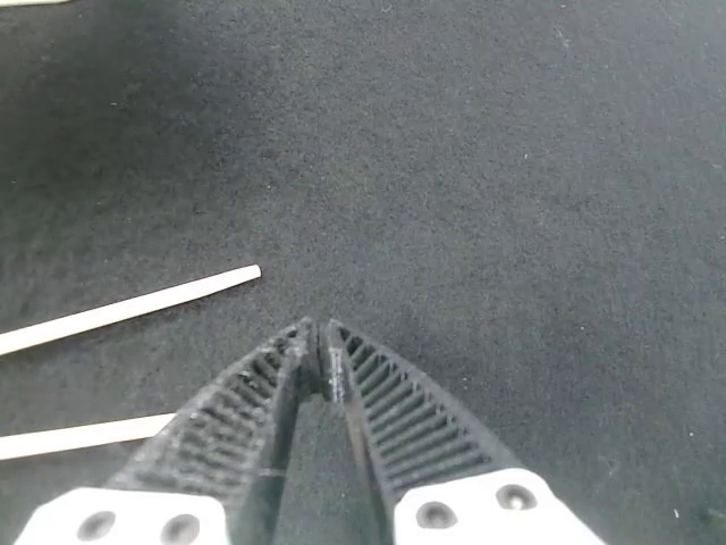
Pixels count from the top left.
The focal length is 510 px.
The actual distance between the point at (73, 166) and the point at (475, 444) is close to 16.9 cm.
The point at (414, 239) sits 20.2 cm from the camera.
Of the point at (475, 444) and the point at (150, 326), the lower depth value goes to the point at (475, 444).
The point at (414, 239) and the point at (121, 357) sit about 11.1 cm from each other.
